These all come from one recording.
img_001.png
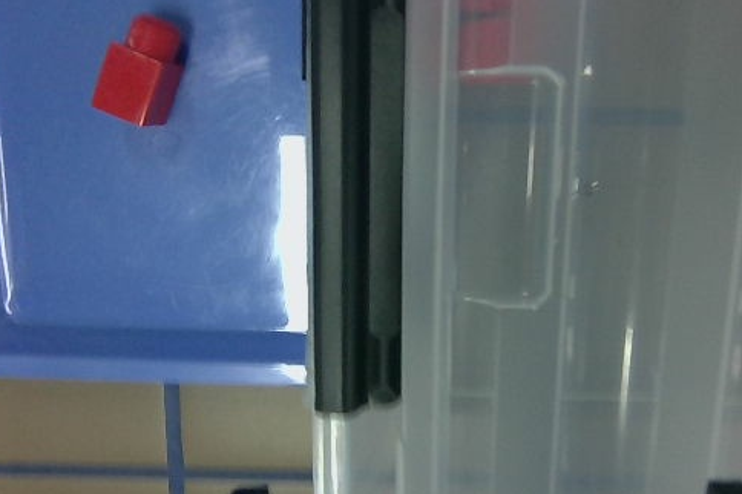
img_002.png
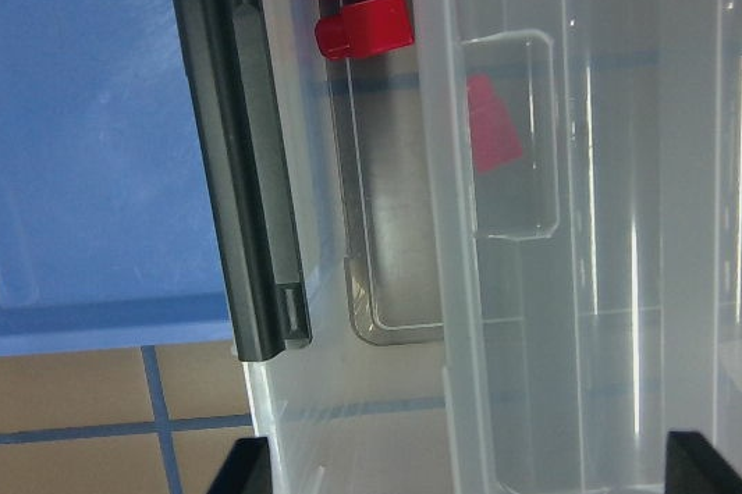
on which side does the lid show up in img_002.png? right
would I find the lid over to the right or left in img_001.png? left
